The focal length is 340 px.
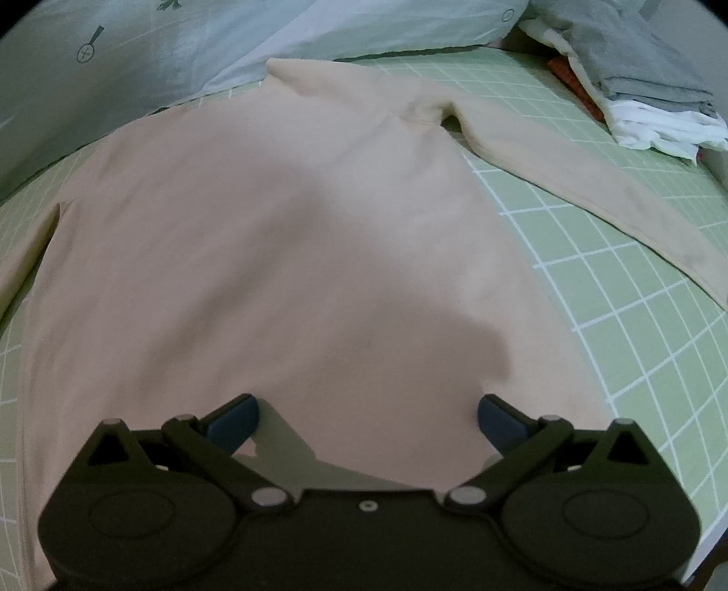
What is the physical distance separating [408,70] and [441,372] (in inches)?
14.92

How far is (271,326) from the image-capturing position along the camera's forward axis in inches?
6.95

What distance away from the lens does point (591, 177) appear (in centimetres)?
25.4

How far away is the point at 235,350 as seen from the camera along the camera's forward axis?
0.170m

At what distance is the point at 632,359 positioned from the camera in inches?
6.73

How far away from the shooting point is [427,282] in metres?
0.191

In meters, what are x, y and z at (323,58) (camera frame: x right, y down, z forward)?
(-0.059, -0.320, 0.332)

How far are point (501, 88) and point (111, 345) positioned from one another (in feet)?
1.563

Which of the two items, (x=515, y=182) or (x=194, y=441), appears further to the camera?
(x=515, y=182)

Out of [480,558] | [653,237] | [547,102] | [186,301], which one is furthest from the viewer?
[547,102]

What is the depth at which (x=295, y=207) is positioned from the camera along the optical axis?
8.44 inches

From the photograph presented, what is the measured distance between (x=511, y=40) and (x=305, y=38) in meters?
0.364

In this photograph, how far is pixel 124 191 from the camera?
0.776 feet

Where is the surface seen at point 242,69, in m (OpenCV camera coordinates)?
(-0.157, -0.300, 0.313)

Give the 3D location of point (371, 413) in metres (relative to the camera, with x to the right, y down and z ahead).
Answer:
(0.000, 0.046, 0.157)

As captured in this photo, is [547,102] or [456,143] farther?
[547,102]

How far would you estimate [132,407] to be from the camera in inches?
5.98

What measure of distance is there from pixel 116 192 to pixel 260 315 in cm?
21.7

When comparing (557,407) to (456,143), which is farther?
(456,143)

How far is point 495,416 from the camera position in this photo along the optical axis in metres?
0.117

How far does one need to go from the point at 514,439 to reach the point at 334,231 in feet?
0.517

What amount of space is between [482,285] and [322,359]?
0.329 ft

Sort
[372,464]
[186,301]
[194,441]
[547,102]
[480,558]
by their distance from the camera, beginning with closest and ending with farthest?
1. [480,558]
2. [194,441]
3. [372,464]
4. [186,301]
5. [547,102]
